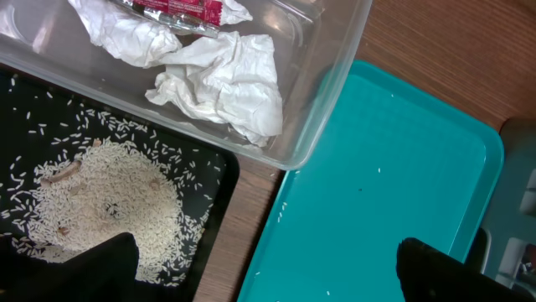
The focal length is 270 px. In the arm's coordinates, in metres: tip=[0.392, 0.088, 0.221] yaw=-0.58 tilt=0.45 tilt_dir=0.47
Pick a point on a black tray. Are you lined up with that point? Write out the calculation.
Black tray: pixel (222, 169)
Spot straight below the gripper: (221, 167)
Error right in the picture ~ 0.001 m
Error up in the picture ~ -0.002 m
Picture right, in the arm's axes = (cos(yaw), sin(yaw)) = (cos(-0.58), sin(-0.58)) = (0.836, -0.548)
Picture up, in the arm's axes = (-sin(yaw), cos(yaw)) = (0.548, 0.836)
Move = error right * picture right + error up * picture up = 0.001 * (0.836, -0.548) + (-0.002) * (0.548, 0.836) = (0.000, -0.002) m
Goal = tip + move = (0.392, 0.088) + (0.000, -0.002) = (0.392, 0.086) m
Distance to move = sqrt(0.000**2 + (-0.002)**2) = 0.002 m
Lined up (within 0.02 m)? 0.002 < 0.02, so yes
